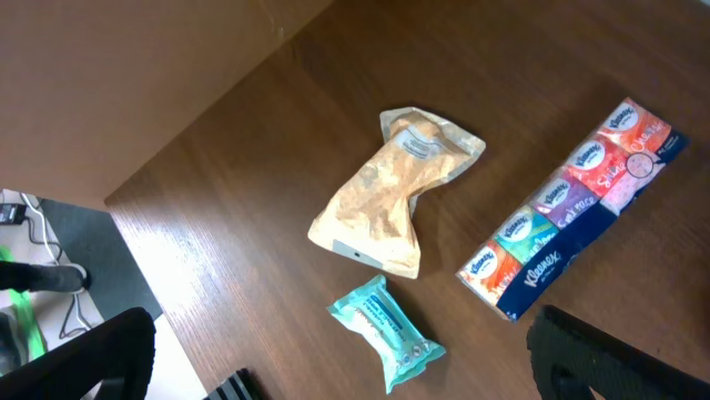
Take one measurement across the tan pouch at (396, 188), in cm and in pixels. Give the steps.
Real size ~ 21.4 cm
Endpoints: (359, 260), (435, 115)
Size in pixels = sqrt((435 - 359)**2 + (260 - 115)**2) = 164 px
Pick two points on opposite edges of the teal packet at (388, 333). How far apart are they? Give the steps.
Real size ~ 11.4 cm
Endpoints: (357, 288), (417, 373)
Size in pixels = sqrt((417 - 357)**2 + (373 - 288)**2) = 104 px
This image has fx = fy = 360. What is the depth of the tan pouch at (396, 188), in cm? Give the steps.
Distance = focal length * real size / size in pixels = 360 * 21.4 / 164 = 47.0 cm
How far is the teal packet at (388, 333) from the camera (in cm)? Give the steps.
Distance = focal length * real size / size in pixels = 360 * 11.4 / 104 = 39.5 cm
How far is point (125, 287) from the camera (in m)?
1.447
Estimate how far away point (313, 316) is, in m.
0.459
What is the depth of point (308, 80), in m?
0.549
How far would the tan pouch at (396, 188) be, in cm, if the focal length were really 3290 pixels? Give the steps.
Distance = focal length * real size / size in pixels = 3290 * 21.4 / 164 = 429.3 cm
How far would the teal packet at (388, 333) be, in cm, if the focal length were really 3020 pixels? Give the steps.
Distance = focal length * real size / size in pixels = 3020 * 11.4 / 104 = 331.0 cm
